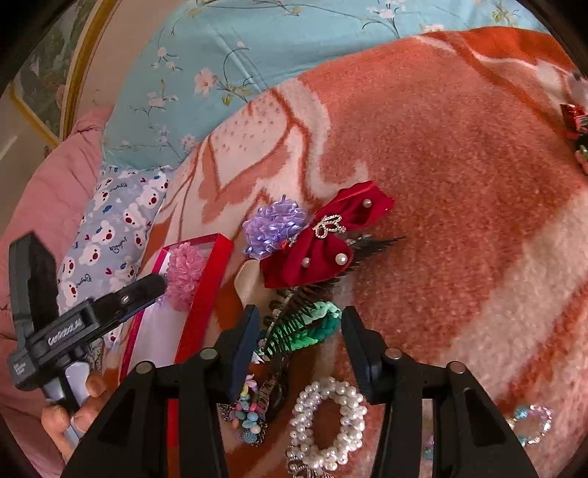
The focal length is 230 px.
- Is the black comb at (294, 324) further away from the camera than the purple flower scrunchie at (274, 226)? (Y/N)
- N
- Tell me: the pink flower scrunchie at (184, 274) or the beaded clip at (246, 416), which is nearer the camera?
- It looks like the beaded clip is nearer.
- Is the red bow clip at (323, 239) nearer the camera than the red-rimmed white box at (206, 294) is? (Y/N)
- Y
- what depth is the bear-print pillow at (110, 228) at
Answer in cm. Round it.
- The camera is 45 cm from the bear-print pillow at (110, 228).
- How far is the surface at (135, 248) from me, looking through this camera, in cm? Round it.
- It's about 51 cm away.
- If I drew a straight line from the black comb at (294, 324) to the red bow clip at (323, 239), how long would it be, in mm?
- 66 mm or so.
